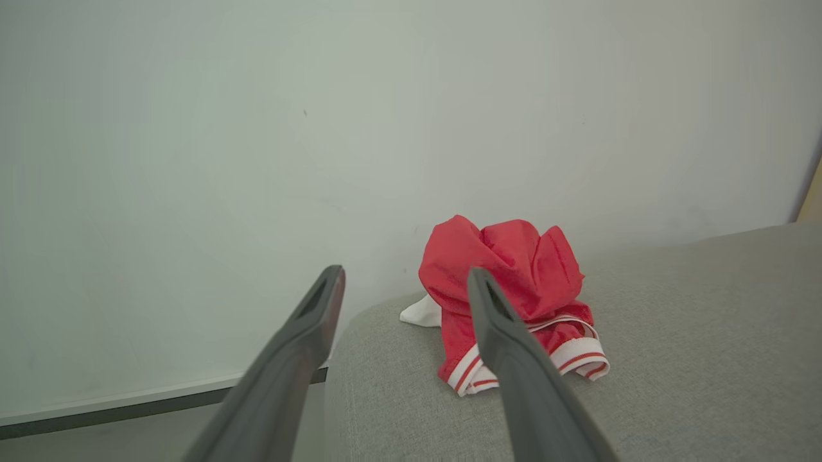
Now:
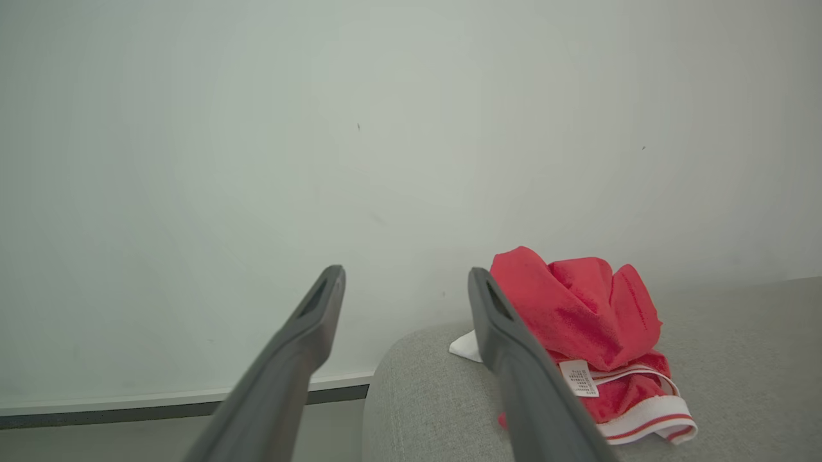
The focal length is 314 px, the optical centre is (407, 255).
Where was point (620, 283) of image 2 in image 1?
[546, 243]
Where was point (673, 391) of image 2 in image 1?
[593, 335]
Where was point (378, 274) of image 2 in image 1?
[338, 257]
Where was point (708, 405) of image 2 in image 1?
[626, 346]
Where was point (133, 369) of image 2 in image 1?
[94, 370]
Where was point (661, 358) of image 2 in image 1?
[585, 307]
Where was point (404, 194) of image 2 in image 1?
[356, 174]
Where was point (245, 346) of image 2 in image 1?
[209, 337]
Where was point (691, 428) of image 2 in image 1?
[605, 365]
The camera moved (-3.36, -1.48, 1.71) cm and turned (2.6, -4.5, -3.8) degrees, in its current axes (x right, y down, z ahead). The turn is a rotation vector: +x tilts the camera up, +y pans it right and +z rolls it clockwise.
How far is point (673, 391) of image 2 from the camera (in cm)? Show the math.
Same point in image 1: (593, 335)
Lens distortion: too large to triangulate
Depth ~ 24.6 cm
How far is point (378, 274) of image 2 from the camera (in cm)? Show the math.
Same point in image 1: (338, 257)
Lens distortion: small
Corrected for the turn = (338, 257) rotated by (-2.6, 4.5, 3.8) degrees = (363, 267)
Shift in x = 363 - 378 = -15 px
Pixels from centre = 363 - 407 = -44 px
Depth = (focal length * move right - pixels from centre * move ahead) / shift = (314 * (-3.36) - (-44) * 1.71) / (-15) = (-1055.04 - (-75.24)) / (-15) = -979.8 / (-15) = 65.3 cm
